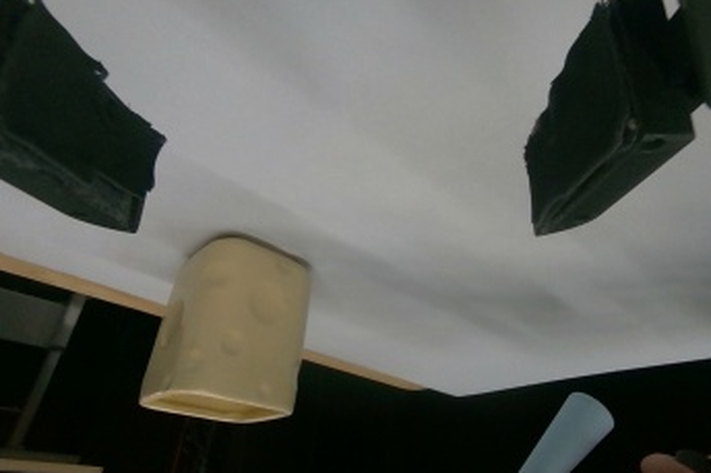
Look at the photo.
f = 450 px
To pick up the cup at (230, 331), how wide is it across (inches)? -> 3.8
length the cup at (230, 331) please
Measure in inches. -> 5.4
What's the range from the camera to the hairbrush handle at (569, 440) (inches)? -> 10.7
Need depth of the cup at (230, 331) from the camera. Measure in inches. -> 11.1
